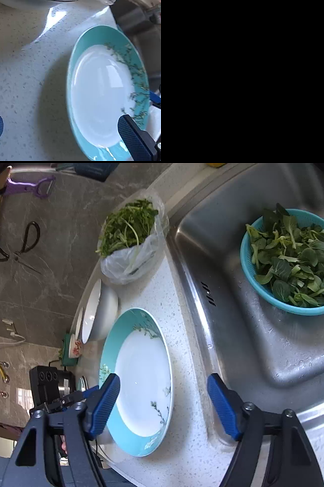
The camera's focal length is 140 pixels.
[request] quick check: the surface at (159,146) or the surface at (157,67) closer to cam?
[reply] The surface at (159,146) is closer.
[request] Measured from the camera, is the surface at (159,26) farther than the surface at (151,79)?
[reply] No
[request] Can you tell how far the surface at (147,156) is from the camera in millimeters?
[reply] About 67 millimeters from the camera.
